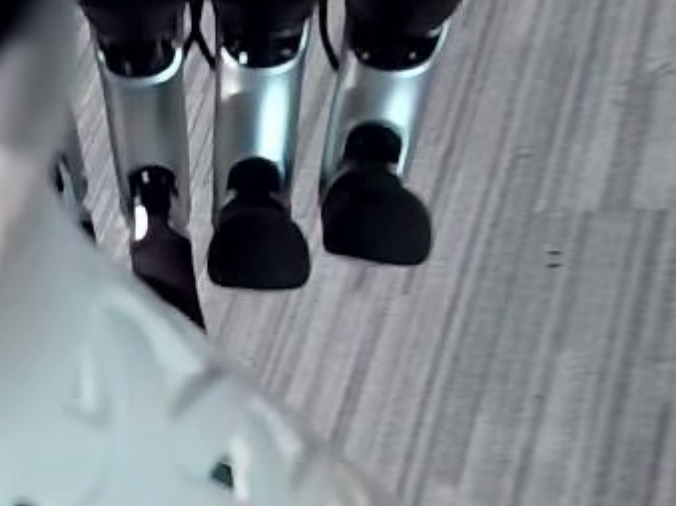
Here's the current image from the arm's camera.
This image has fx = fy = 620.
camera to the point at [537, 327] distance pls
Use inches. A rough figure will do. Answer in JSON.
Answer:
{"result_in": 25}
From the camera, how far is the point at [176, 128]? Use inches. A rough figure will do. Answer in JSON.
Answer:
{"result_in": 6}
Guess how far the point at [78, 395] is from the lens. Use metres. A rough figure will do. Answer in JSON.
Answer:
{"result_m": 0.06}
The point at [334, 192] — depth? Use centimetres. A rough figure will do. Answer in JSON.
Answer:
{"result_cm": 14}
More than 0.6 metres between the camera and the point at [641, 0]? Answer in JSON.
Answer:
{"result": true}
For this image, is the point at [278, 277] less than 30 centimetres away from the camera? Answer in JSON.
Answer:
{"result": true}
